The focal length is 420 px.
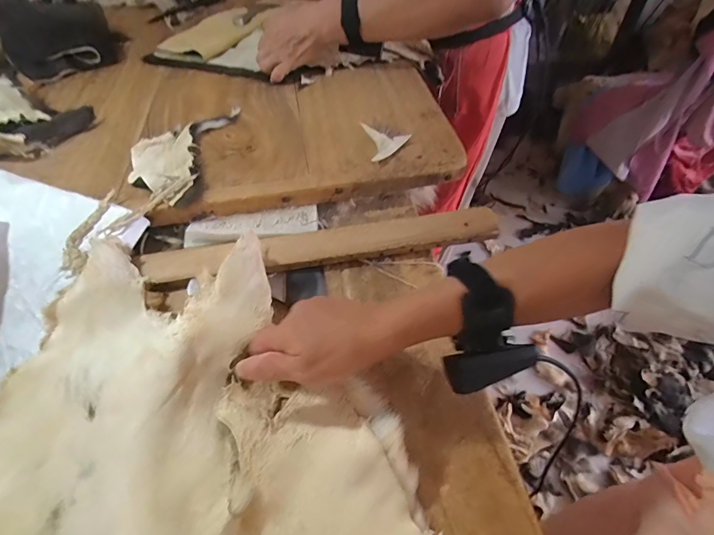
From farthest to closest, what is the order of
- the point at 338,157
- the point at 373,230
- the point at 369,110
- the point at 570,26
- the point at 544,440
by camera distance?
the point at 570,26 → the point at 544,440 → the point at 369,110 → the point at 338,157 → the point at 373,230

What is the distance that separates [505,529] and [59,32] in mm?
897

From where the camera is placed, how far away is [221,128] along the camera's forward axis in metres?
0.574

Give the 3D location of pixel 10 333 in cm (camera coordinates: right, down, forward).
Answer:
(-33.7, 6.4, 40.3)

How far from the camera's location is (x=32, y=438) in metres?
0.324

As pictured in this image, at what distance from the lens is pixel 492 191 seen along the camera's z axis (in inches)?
73.70

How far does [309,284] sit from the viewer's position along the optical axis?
445 millimetres

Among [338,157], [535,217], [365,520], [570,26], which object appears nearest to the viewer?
[365,520]

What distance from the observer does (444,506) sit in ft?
1.000

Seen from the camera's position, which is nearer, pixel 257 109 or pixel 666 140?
pixel 257 109

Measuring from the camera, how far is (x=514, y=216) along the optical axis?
1.771 m

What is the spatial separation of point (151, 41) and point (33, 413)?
29.14 inches

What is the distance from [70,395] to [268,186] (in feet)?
0.926

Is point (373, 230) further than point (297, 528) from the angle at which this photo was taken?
Yes

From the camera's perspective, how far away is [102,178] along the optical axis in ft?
1.682

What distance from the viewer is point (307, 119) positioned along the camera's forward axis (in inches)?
23.44

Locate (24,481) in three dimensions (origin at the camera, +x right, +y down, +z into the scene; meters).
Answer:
(-0.241, 0.155, 0.301)

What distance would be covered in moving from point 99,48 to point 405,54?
52.2 cm

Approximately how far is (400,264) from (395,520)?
24.6cm

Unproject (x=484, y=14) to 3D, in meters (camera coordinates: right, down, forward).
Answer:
(0.179, -0.356, 0.582)

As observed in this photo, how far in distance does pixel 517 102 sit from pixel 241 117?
582 mm

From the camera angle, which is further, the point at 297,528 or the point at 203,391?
the point at 203,391

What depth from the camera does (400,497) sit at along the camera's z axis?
300 mm
